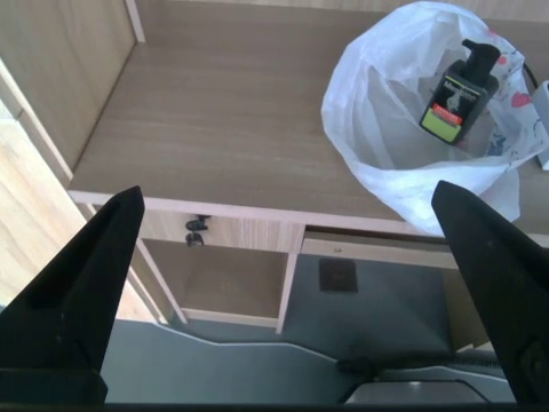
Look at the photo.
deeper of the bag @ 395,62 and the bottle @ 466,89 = bag
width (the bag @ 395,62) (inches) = 11
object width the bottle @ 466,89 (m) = 0.06
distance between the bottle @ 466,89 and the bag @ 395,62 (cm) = 13
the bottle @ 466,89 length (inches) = 5
